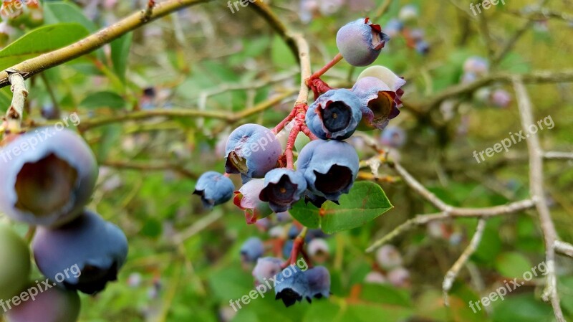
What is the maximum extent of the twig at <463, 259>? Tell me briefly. Probably 1.0 inches.
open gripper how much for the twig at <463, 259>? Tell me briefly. About 0.1 inches across.
